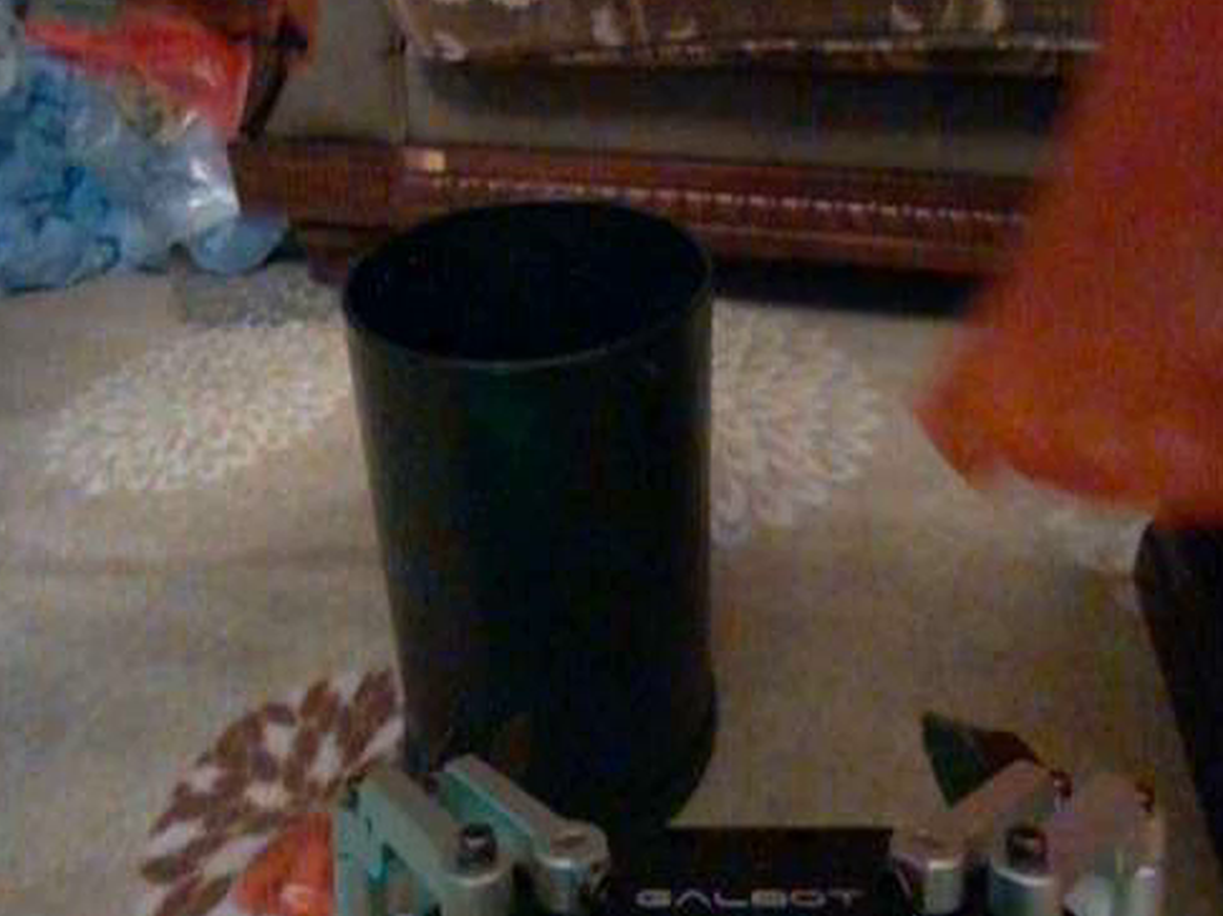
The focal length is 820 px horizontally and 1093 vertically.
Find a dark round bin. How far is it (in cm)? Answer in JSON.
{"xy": [566, 639], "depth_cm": 46.1}
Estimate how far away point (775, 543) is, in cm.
74.9
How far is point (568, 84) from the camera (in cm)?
99.4
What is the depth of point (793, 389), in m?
0.954
